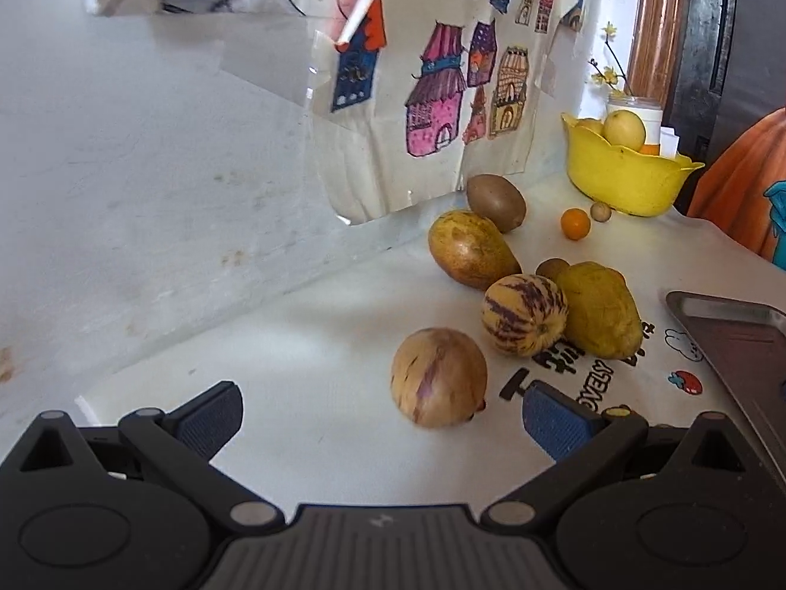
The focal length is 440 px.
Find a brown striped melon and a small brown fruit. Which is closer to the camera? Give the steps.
Brown striped melon: at (525, 313), depth ≈ 24.0 cm
Small brown fruit: at (439, 369), depth ≈ 19.7 cm
Comparison: 19.7 < 24.0
Closer to the camera: small brown fruit
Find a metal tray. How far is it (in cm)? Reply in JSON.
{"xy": [752, 345], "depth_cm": 30.1}
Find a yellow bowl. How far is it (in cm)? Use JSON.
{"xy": [640, 184], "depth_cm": 49.0}
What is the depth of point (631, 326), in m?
0.248
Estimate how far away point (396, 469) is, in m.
0.187
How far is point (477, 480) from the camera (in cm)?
18.5
